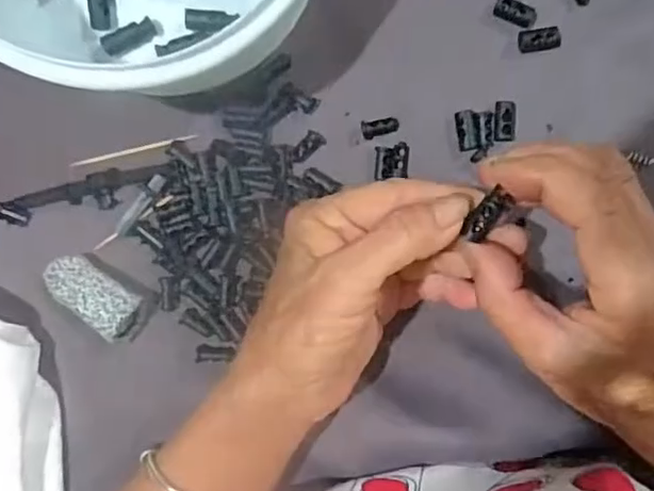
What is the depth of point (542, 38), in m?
0.29
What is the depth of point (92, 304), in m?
0.28
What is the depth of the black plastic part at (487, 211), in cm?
24.3
